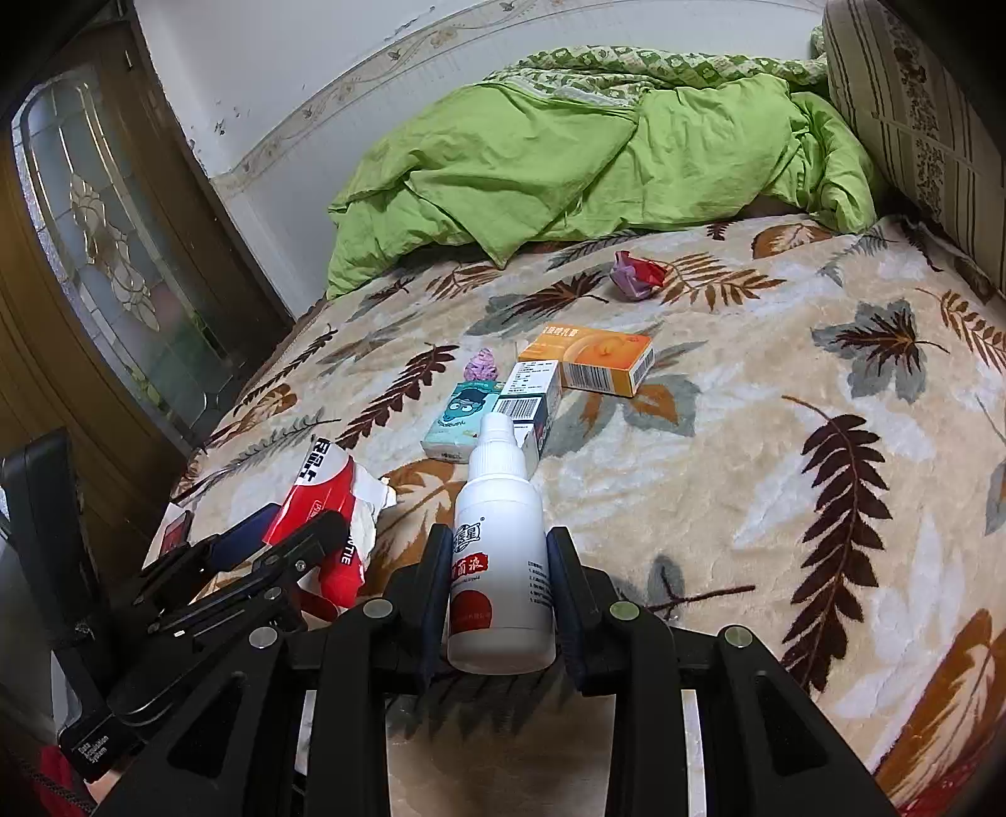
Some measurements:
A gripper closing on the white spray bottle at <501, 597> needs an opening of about 3 cm.
